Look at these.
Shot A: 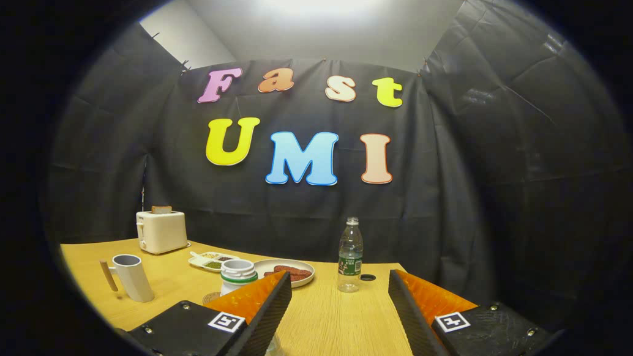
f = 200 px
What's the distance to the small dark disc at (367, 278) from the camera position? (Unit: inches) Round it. 20
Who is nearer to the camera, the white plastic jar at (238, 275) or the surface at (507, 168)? white plastic jar at (238, 275)
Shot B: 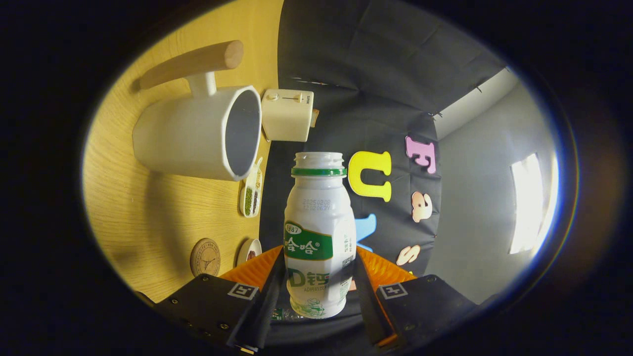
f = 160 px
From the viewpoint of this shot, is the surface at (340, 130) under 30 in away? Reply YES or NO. NO
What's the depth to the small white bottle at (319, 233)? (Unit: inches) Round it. 4
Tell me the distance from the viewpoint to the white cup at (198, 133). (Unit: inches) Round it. 3
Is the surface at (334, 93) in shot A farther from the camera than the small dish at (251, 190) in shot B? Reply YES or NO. YES
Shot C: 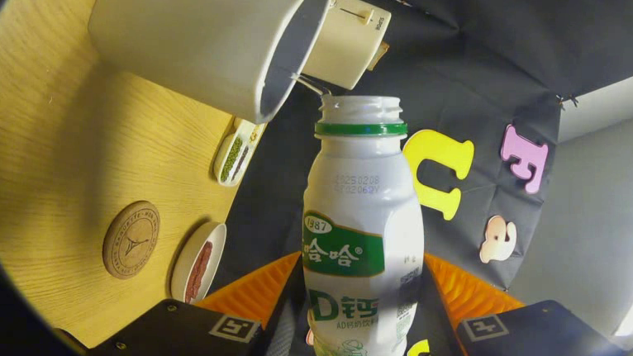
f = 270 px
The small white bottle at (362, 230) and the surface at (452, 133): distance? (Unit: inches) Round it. 39
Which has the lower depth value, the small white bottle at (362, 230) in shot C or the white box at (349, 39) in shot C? small white bottle
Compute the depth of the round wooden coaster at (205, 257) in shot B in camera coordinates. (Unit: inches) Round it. 8
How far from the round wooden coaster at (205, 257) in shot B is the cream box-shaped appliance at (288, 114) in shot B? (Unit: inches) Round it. 20
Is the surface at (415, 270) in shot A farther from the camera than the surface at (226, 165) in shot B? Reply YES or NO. YES
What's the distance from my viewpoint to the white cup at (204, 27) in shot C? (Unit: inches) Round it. 3
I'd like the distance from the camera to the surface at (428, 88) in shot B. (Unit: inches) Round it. 31
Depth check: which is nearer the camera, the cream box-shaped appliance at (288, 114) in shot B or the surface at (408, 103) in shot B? cream box-shaped appliance at (288, 114) in shot B
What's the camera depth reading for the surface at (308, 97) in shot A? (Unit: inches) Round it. 43
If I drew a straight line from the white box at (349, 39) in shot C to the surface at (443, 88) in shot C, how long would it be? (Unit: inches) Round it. 25
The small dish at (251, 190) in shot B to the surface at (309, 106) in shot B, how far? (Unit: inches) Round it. 14
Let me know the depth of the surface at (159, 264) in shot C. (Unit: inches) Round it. 12
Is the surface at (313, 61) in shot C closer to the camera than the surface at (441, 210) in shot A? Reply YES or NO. YES
